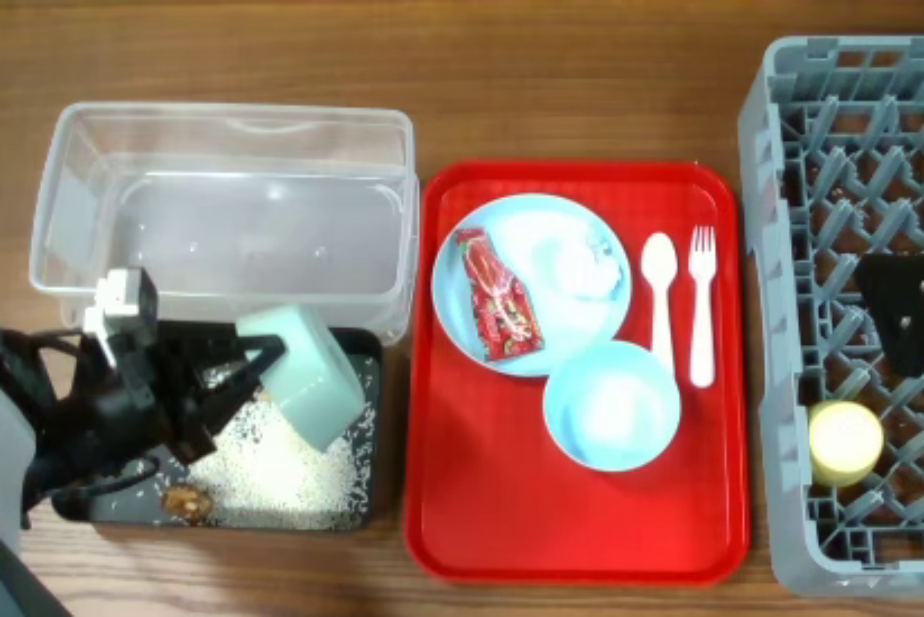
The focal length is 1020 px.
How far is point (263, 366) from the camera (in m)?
0.720
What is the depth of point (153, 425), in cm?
66.7
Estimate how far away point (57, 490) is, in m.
0.682
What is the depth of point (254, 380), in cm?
72.0
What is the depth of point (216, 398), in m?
0.697
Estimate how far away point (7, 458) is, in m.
0.564
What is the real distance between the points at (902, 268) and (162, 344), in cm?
48.2
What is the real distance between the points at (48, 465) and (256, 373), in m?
0.146
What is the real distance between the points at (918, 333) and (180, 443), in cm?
48.3
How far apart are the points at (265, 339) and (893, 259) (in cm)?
42.8
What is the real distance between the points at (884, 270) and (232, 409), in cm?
44.4
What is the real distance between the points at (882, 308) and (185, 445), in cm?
46.8
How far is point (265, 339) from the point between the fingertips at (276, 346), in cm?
0.9
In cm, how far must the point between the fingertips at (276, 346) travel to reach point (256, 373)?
2.7
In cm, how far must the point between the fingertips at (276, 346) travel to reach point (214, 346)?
4.3
